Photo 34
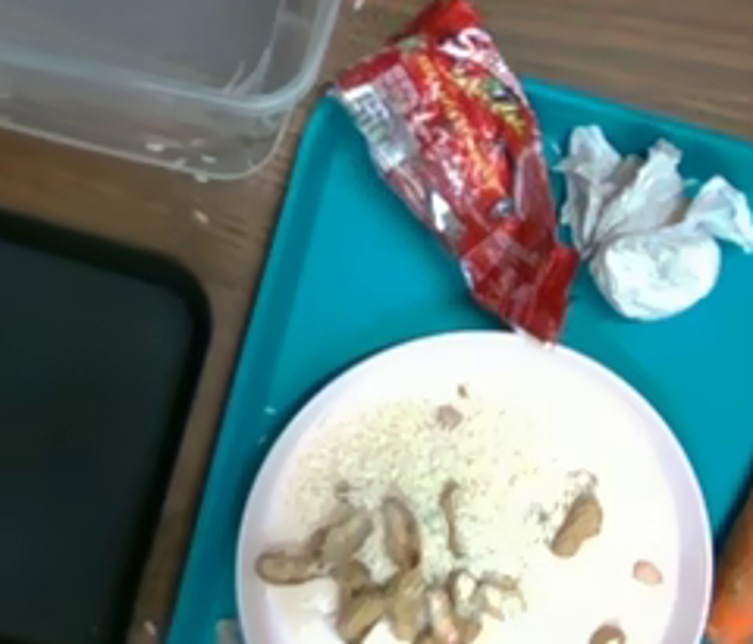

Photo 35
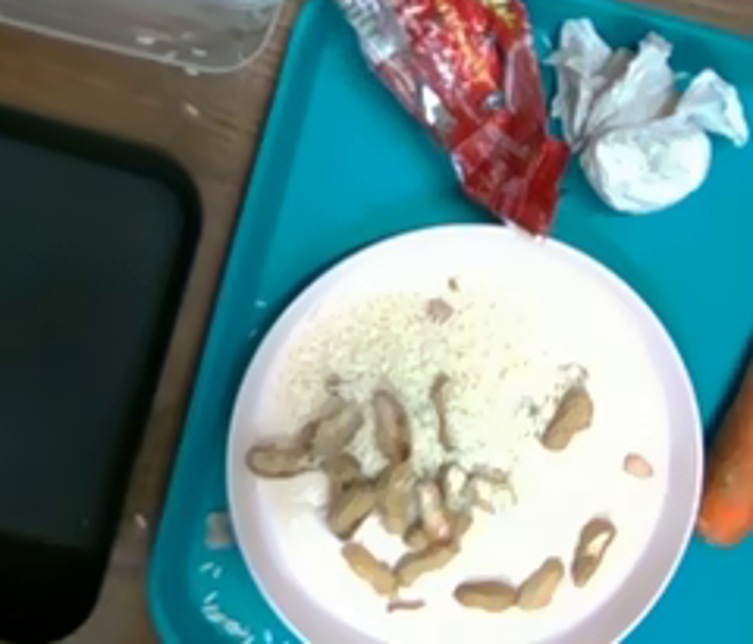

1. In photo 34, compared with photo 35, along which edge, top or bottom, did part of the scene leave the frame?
Bottom.
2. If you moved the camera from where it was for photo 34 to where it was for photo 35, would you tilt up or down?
Down.
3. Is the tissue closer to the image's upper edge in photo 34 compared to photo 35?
No.
